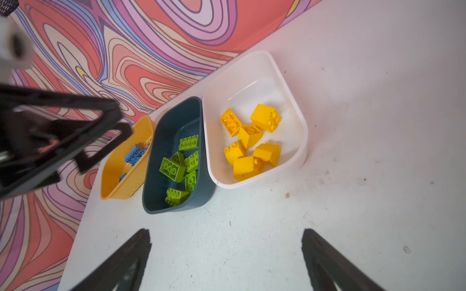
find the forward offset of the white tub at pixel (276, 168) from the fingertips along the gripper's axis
roughly 4.5 in

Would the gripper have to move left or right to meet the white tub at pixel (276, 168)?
right

